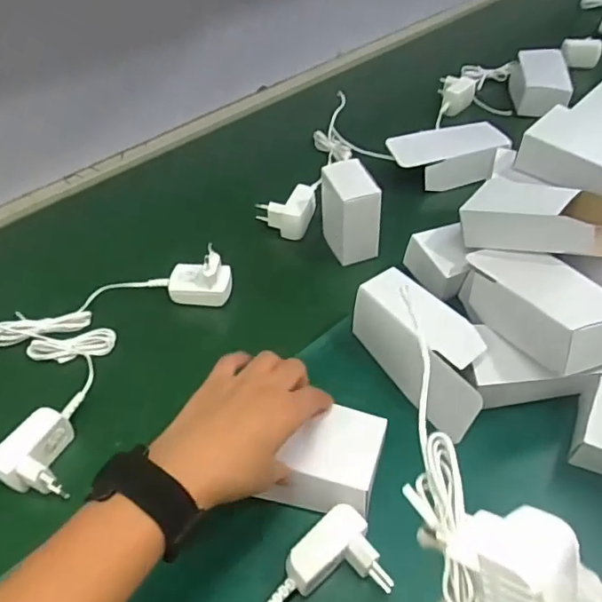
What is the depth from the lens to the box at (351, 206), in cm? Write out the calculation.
Edges: (349, 159), (349, 265)
Actual size parallel to the image plane ~ 11.3 cm
Size in pixels = 265 - 159 = 106 px
Focal length ~ 550 px
Distance from the camera = focal length * actual size / size in pixels = 550 * 11.3 / 106 = 58.6 cm
